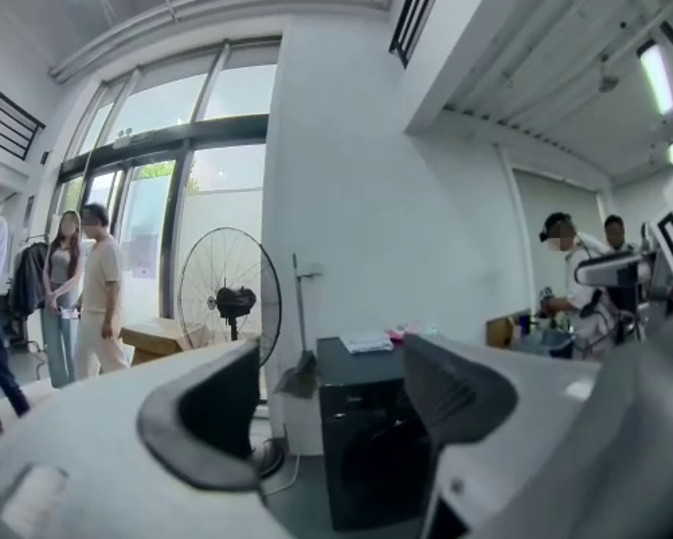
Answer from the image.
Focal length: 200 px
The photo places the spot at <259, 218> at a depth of 1.6 m.
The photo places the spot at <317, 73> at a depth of 1.3 m.
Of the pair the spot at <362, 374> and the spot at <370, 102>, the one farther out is the spot at <370, 102>.
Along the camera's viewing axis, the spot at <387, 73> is 1.4 m out.
